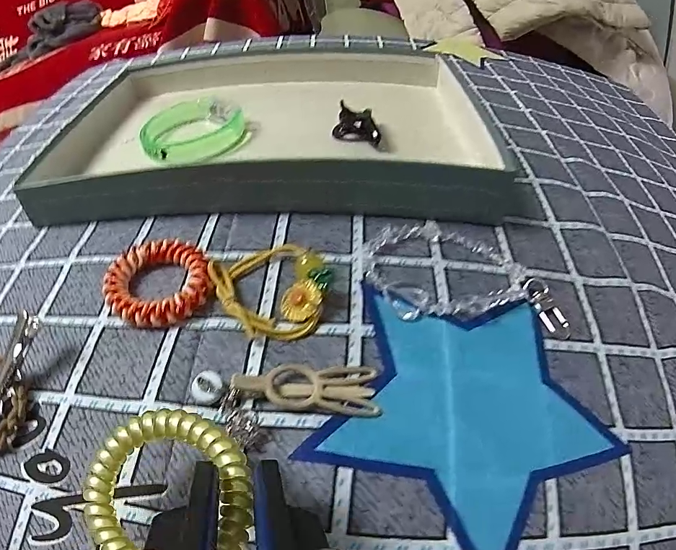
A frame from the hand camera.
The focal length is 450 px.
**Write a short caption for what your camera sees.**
Hair ties, bracelets and a blue star lie on a grey checked cloth in front of a shallow open box.

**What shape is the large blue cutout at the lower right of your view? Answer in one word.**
Star

**Estimate the camera's range to the beige key strap at 309,388. Give it in mm.**
162 mm.

**Depth of the metal clip at 14,356 from the viewer? Give it in mm.**
159 mm.

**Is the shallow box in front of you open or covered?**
Open, with no lid on

